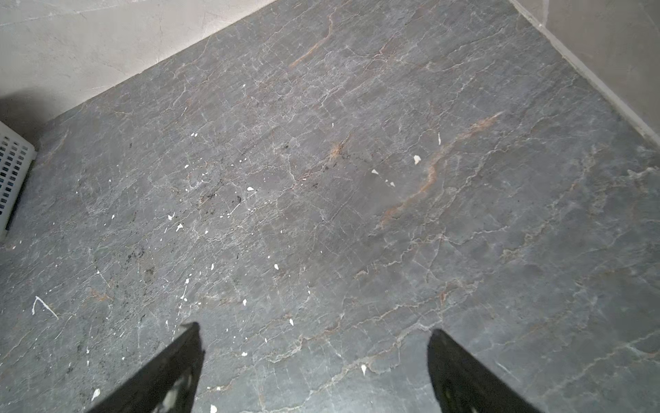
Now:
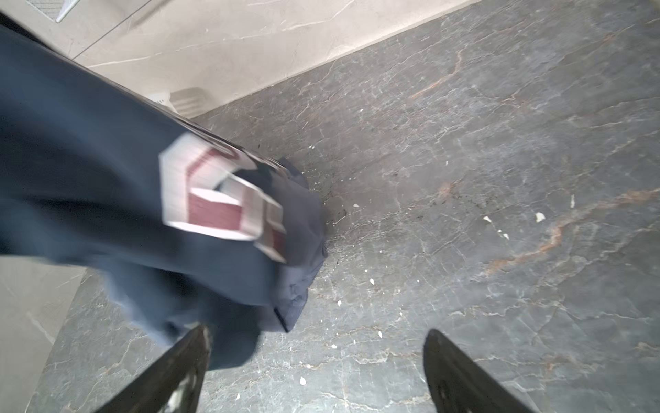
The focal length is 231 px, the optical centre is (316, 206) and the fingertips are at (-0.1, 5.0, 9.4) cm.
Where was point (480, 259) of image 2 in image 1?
[373, 212]
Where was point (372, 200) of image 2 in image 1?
[266, 179]
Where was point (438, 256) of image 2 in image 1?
[337, 220]
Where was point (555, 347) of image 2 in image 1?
[445, 277]
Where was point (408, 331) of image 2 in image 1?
[319, 308]
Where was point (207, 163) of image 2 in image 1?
out of view
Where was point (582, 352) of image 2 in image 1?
[465, 274]
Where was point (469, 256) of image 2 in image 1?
[364, 212]
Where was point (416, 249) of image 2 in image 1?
[316, 219]
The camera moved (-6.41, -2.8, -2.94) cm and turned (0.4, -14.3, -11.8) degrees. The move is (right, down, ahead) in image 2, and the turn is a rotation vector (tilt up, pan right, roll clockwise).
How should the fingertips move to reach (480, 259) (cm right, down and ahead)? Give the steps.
Same point in image 1: (373, 212)
Lens distortion: small
Without the rotation = (373, 212) rotated by (-0.4, 14.3, 11.8) degrees = (436, 233)
Disparity in x = 436 - 480 = -44 px
Pixels from centre = 436 - 316 = 120 px
Depth = (focal length * move right - pixels from centre * move ahead) / disparity = (231 * (-6.41) - 120 * (-2.94)) / (-44) = (-1480.71 - (-352.8)) / (-44) = -1127.91 / (-44) = 25.6 cm
Right of the camera ≈ 18.2 cm
Down from the camera ≈ 5.5 cm
Offset = (right, down, depth) - fingertips = (18.2, 5.5, 25.6) - (-0.1, 5.0, 9.4) = (18.3, 0.5, 16.2) cm
If I closed now, would that point be between the fingertips? no
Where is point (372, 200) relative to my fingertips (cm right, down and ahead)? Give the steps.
Same point in image 1: (266, 179)
Lens distortion: small
Without the rotation = (266, 179) rotated by (-0.4, 14.3, 11.8) degrees = (330, 178)
Disparity in x = 330 - 372 = -42 px
Pixels from centre = 330 - 316 = 14 px
Depth = (focal length * move right - pixels from centre * move ahead) / disparity = (231 * (-6.41) - 14 * (-2.94)) / (-42) = (-1480.71 - (-41.16)) / (-42) = -1439.55 / (-42) = 34.3 cm
Right of the camera = (x - centre x) * depth / focal length = (372 - 316) * 34.3 / 231 = 8.3 cm
Down from the camera = (y - centre y) * depth / focal length = (200 - 206) * 34.3 / 231 = -0.9 cm
Offset = (right, down, depth) - fingertips = (8.3, -0.9, 34.3) - (-0.1, 5.0, 9.4) = (8.4, -5.9, 24.9) cm
If I closed now, would that point be between the fingertips? no
